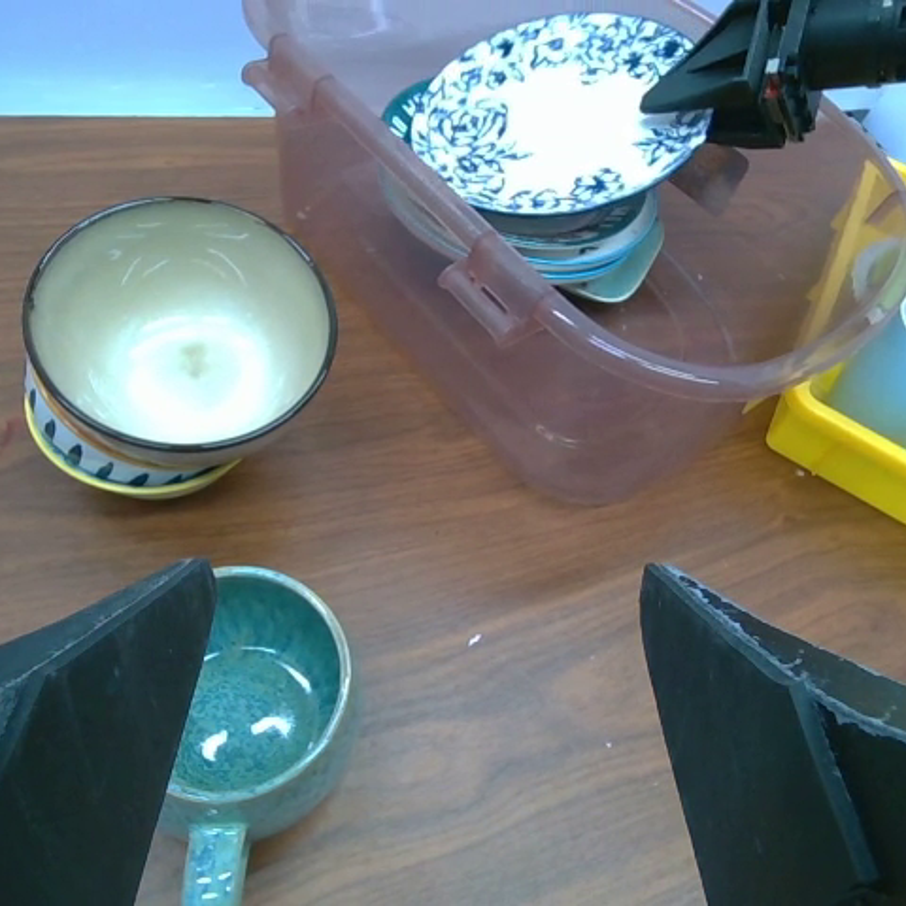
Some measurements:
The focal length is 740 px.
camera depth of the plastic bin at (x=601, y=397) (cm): 36
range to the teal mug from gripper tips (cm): 24
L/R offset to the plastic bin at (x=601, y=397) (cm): 8 right
